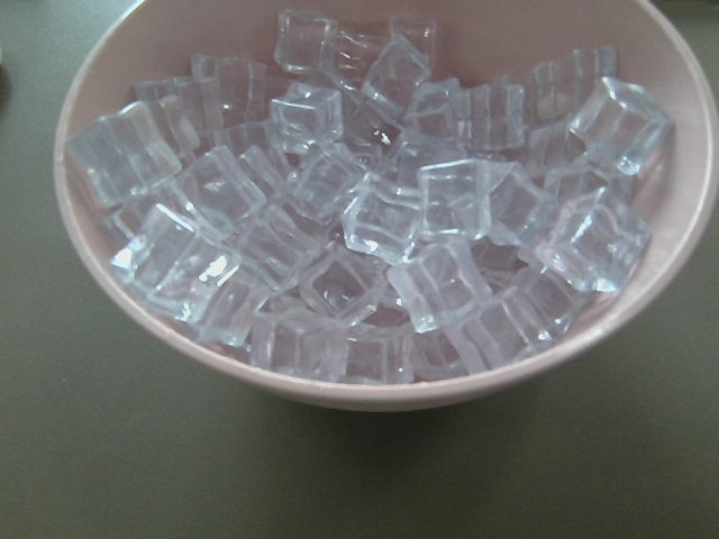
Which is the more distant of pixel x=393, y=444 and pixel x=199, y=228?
pixel x=393, y=444

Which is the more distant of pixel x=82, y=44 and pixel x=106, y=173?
pixel x=82, y=44

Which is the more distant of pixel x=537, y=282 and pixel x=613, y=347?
pixel x=613, y=347

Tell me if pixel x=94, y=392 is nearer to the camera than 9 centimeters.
no

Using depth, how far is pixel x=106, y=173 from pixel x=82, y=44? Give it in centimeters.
23.7

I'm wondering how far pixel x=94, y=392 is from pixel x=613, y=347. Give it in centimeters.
22.4

